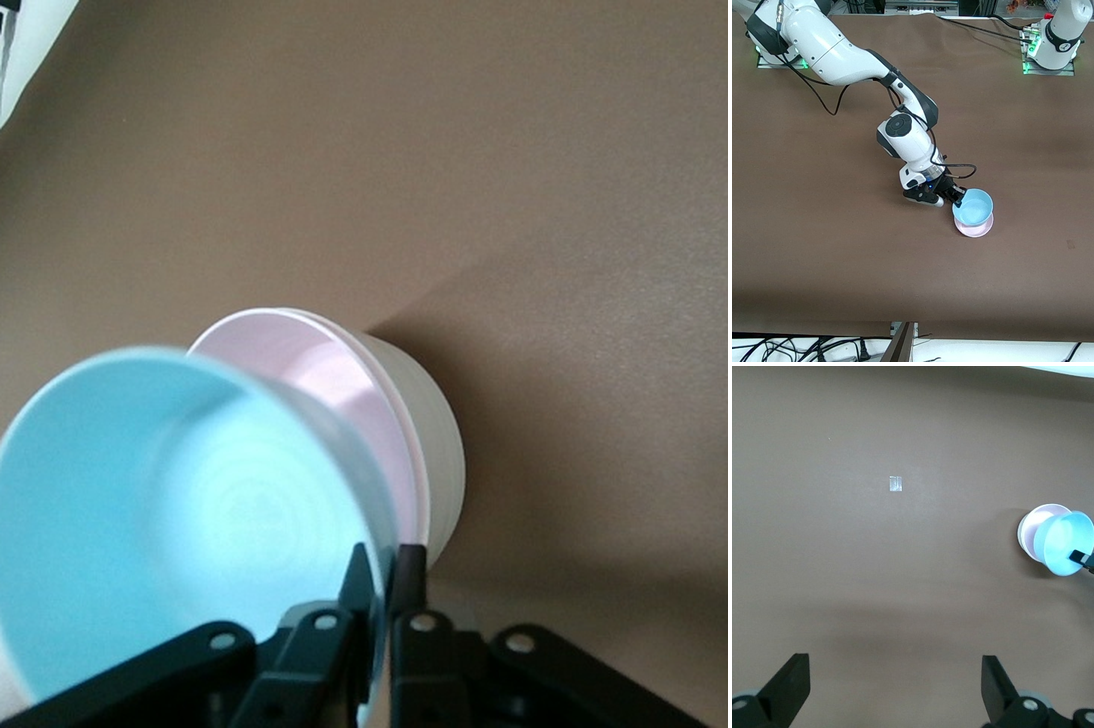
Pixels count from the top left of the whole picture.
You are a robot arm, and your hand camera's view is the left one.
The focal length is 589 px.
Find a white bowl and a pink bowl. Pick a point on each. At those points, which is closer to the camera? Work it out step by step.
White bowl: at (435, 440), depth ≈ 19.9 cm
Pink bowl: at (311, 373), depth ≈ 24.3 cm
Compare the depths: 19.9 < 24.3
Answer: white bowl
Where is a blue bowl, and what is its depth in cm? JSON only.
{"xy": [168, 522], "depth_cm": 19.0}
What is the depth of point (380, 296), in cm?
24.0
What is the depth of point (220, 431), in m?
0.186
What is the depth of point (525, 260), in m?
0.203
